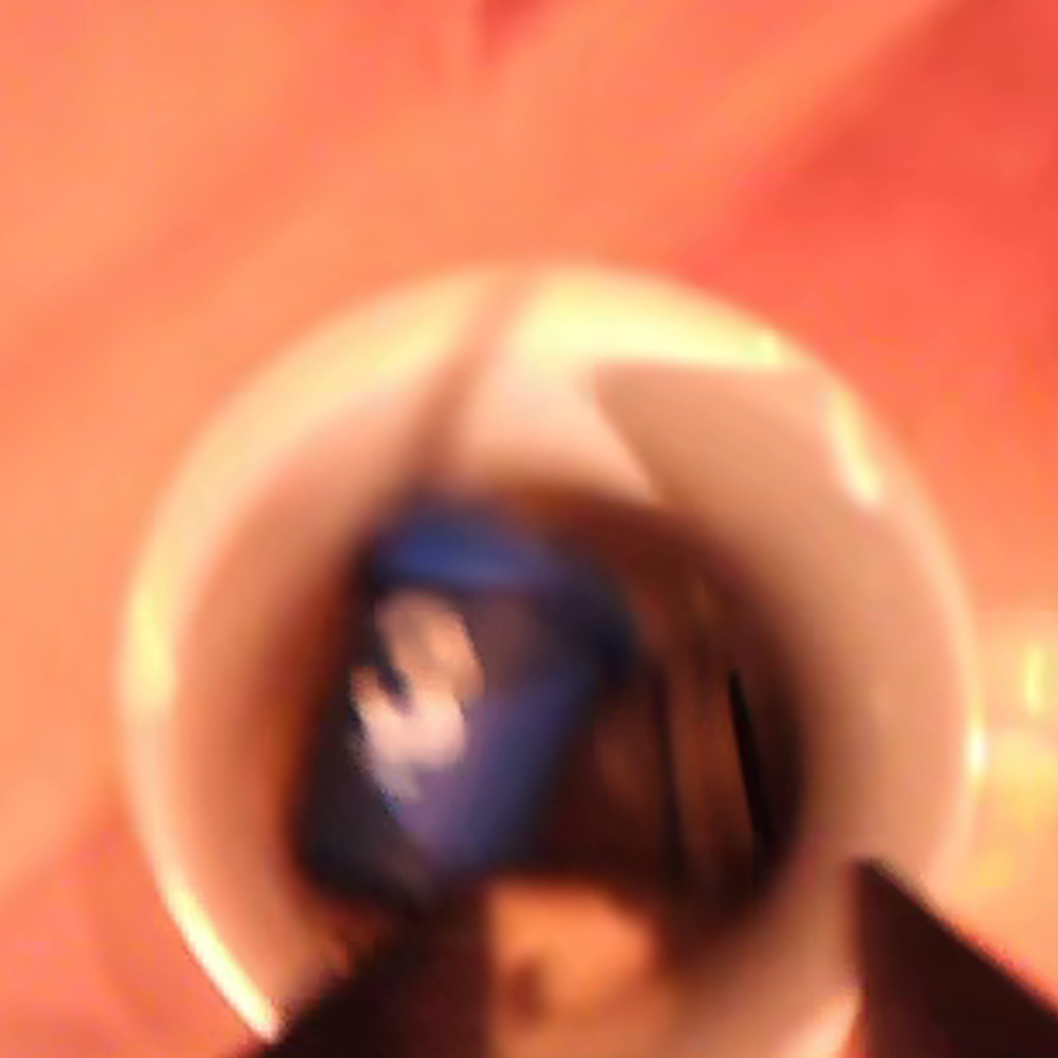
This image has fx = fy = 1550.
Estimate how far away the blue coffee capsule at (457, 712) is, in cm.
17.2
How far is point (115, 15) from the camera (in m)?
0.244
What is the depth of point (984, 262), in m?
0.245
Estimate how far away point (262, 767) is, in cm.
16.1
